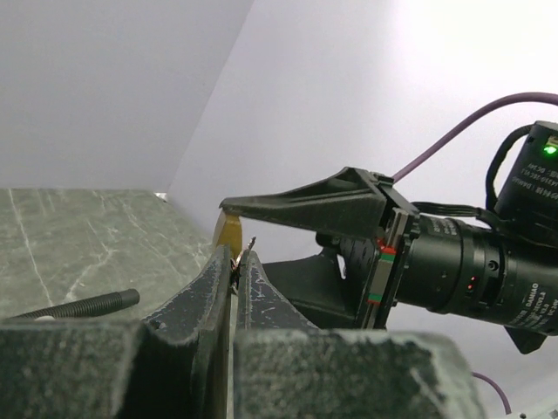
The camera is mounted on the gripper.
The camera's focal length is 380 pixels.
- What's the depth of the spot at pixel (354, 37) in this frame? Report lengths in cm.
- Roughly 72.6 centimetres.
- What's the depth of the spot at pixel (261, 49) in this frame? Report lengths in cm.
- Roughly 81.6 centimetres.
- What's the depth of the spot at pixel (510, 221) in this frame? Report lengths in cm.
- Roughly 21.9 centimetres.
